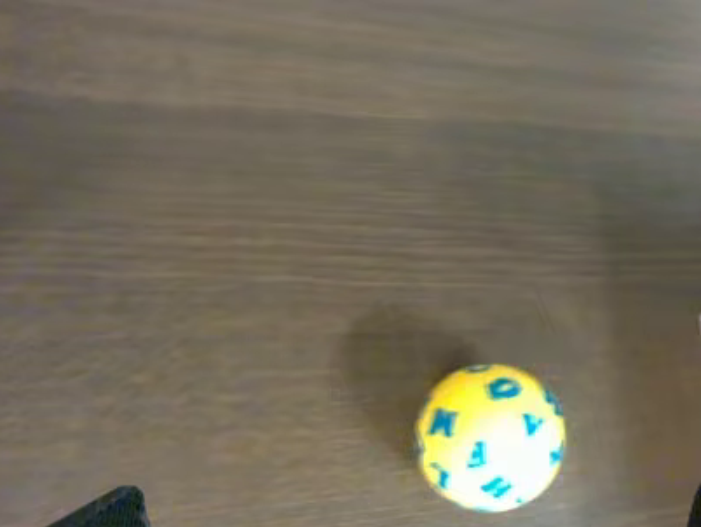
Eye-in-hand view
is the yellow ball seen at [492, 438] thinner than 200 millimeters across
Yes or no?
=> yes
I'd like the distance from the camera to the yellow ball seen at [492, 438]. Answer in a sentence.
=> Along the camera's viewing axis, the yellow ball seen at [492, 438] is 230 millimeters out.
